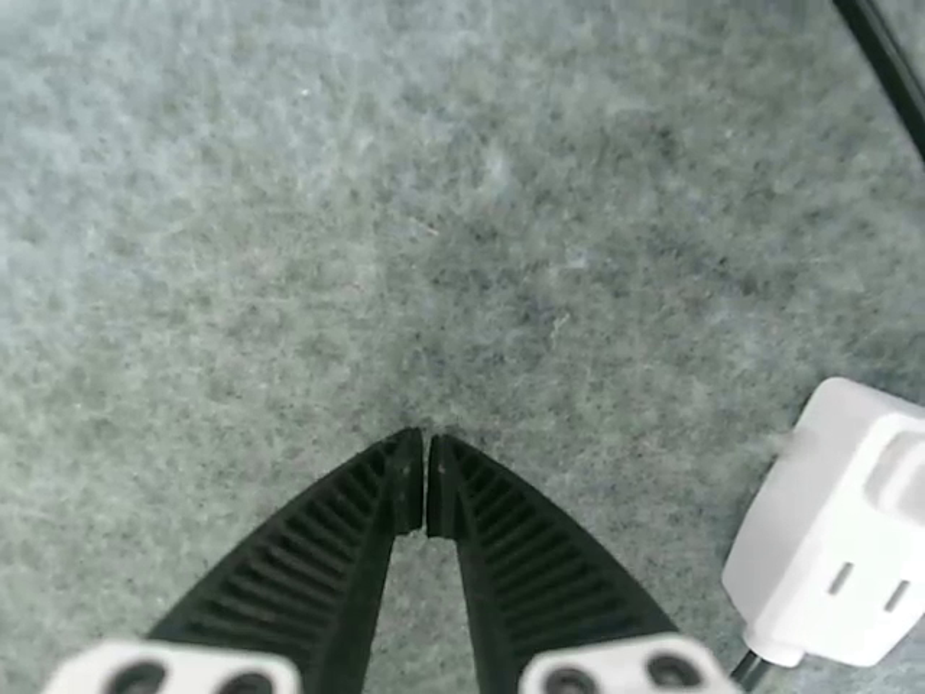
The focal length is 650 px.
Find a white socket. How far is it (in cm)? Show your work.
Position in the image: (833, 527)
Edge pixels: (823, 382), (823, 657)
Apparent span = 657 - 382 = 275 px
Actual span ≈ 5.1 cm
Distance = focal length × actual span / apparent span = 650 × 5.1 / 275 = 12.1 cm
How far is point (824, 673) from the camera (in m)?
0.148
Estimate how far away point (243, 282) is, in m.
0.115
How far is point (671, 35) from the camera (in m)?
0.108
